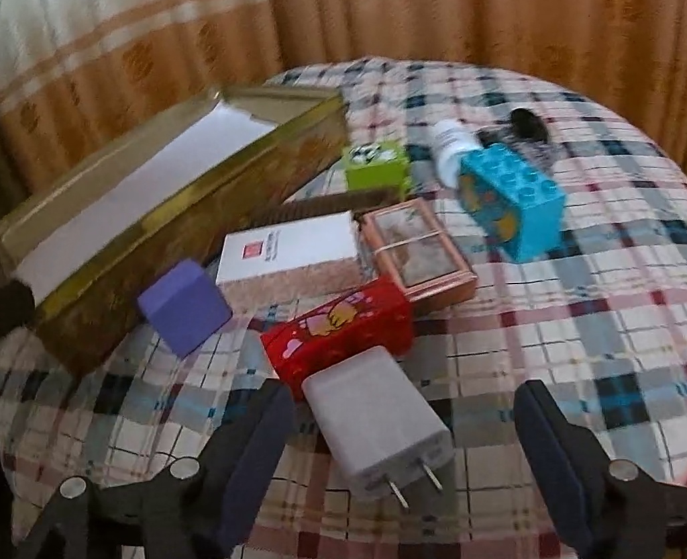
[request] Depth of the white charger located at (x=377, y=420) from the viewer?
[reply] About 13.7 centimeters
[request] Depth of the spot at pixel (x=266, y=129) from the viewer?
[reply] About 38.8 centimeters
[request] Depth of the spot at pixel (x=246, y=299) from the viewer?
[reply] About 22.1 centimeters
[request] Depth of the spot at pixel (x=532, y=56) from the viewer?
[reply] About 63.4 centimeters
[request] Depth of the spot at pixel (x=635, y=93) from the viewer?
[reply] About 60.1 centimeters
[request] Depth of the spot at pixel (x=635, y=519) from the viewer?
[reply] About 5.1 centimeters
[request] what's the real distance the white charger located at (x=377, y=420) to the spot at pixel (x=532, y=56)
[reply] About 76.0 centimeters
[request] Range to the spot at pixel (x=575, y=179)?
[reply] About 25.0 centimeters
